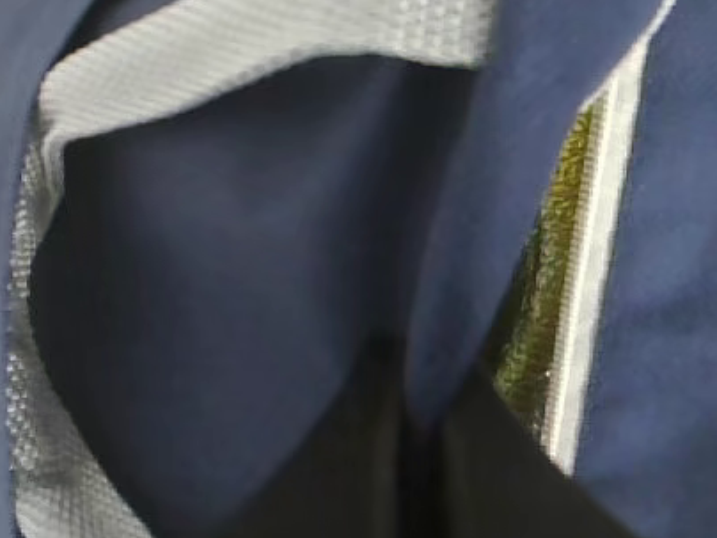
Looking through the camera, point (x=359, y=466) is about 8.5 centimeters away.
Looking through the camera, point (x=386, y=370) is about 10.7 centimeters away.
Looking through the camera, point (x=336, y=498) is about 7.9 centimeters away.
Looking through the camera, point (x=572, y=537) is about 7.3 centimeters away.
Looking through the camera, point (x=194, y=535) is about 15.0 centimeters away.
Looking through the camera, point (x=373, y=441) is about 9.0 centimeters away.
